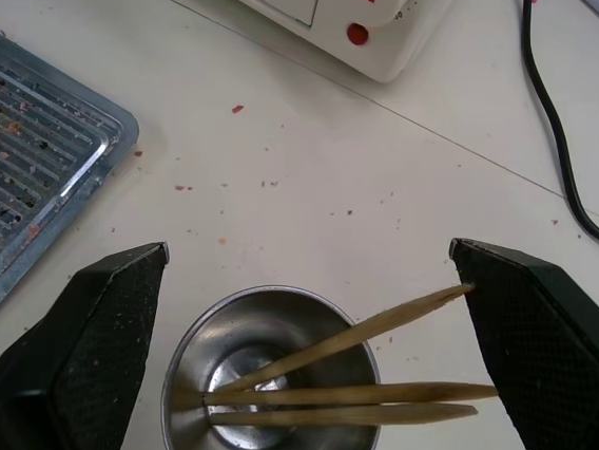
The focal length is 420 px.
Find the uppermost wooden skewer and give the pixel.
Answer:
[367,331]

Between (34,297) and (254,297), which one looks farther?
(34,297)

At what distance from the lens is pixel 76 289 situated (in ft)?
0.227

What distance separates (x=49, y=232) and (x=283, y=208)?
0.396ft

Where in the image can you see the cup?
(270, 382)

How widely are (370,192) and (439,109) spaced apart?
8.7cm

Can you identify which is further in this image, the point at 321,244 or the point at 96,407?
the point at 321,244

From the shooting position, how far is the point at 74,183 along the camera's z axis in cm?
21.5

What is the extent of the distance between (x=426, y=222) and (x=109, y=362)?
208 mm

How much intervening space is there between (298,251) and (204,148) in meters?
0.084

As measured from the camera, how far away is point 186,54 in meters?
0.270

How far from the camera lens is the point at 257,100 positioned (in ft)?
0.866

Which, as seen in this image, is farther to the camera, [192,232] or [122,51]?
[122,51]

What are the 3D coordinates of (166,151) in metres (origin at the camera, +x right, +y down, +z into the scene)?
(-0.077, -0.043, 0.239)

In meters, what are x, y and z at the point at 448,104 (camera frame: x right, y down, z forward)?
(0.103, -0.083, 0.286)

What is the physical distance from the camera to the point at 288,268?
0.223 meters

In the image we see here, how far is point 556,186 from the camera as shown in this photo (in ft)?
0.888

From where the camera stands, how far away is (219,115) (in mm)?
255

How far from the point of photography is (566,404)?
0.209 feet
